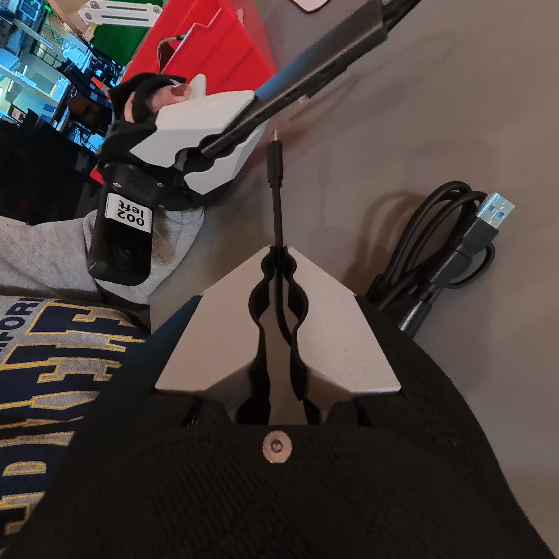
> Which sits in front relative to the camera, the red bin at (213, 43) or the hub at (321, 69)?
That would be the hub.
> Quick one: depth of the grey table at (469, 98) in cm?
Approximately 15.7 cm.
> Taking point (426, 367) as the closer one, how much farther is the blue-tipped USB-A plug at (488, 217) in cm?
My estimate is 4.7 cm.
> If I'm looking through this camera, how far away is point (276, 53) in cm?
About 32.8 cm.
> Point (104, 20) or point (256, 207), which one's closer?
Point (256, 207) sits closer.
> distance camera point (110, 20)
Answer in cm.
Roughly 50.9 cm.
> Camera-to-point (329, 133) range in cm?
Its depth is about 22.7 cm.
